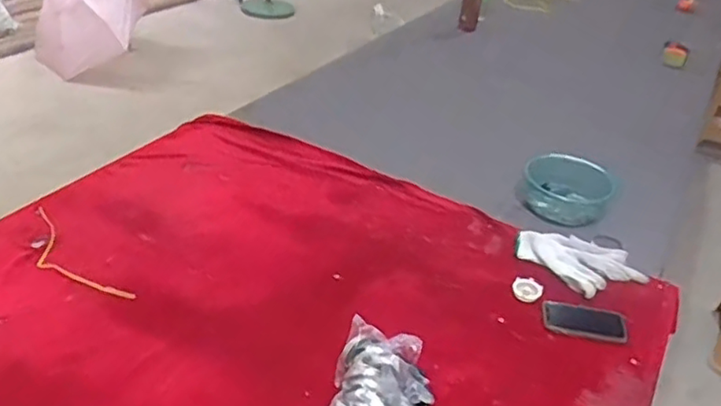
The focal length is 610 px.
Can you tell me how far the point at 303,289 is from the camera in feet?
4.058

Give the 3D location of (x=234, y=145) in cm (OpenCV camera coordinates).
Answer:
(-36.1, -16.5, 175.1)

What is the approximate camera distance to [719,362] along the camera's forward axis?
80.86 inches

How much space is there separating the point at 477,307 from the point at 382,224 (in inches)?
11.84

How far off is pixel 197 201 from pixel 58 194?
321mm

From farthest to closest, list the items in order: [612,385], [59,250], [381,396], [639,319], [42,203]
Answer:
[42,203]
[59,250]
[639,319]
[612,385]
[381,396]

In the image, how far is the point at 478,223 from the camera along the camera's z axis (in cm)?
141.1

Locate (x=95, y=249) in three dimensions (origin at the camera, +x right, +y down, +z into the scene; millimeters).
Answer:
(-553, 98, 1280)

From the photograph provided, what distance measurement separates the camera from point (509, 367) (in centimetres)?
106.8

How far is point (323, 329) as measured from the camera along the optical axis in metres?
1.186

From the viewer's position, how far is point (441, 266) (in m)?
1.296

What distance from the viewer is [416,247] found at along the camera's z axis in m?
1.348

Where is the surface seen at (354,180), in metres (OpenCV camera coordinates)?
(-0.015, -0.057, 1.557)

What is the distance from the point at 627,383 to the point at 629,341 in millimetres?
98

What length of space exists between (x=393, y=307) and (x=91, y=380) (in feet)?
1.837

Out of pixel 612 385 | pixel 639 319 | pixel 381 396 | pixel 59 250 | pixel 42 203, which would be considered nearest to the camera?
pixel 381 396

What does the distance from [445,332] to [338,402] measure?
32.8cm

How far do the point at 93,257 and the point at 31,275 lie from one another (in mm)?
115

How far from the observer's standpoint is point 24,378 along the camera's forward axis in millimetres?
1024

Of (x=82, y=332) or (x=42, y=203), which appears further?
(x=42, y=203)

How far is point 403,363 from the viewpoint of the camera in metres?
0.980

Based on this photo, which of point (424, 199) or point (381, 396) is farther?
point (424, 199)

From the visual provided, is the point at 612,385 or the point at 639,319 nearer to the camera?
the point at 612,385
